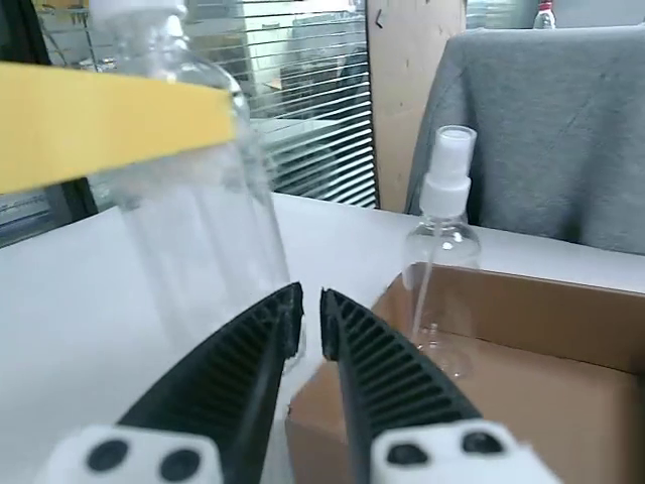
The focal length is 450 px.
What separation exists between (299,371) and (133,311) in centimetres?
18.4

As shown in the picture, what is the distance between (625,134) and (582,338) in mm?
228

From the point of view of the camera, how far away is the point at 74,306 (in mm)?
426

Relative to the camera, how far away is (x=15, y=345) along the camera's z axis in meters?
0.374

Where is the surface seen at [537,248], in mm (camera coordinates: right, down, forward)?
(211, 6, 468)

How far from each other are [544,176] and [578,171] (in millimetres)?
33

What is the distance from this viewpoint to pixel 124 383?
0.316 metres

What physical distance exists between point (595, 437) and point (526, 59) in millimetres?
343

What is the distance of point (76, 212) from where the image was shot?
721mm

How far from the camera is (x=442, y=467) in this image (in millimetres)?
71

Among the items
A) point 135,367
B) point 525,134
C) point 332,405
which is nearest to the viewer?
point 332,405

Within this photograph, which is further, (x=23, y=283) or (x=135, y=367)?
(x=23, y=283)

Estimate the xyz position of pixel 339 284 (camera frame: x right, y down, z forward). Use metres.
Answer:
(0.007, 0.040, 0.430)

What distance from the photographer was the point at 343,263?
472 mm

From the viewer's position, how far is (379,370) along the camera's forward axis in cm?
10.1

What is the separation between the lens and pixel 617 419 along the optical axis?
9.80 inches

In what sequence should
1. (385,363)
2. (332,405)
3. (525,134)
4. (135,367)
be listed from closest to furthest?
(385,363) → (332,405) → (135,367) → (525,134)

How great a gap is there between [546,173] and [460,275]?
264 mm

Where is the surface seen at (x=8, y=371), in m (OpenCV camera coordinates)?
(-0.244, 0.097, 0.342)

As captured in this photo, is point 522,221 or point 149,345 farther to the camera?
point 522,221

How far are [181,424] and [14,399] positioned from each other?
30.4 centimetres

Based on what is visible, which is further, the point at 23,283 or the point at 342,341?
the point at 23,283

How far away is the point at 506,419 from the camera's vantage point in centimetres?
25.6
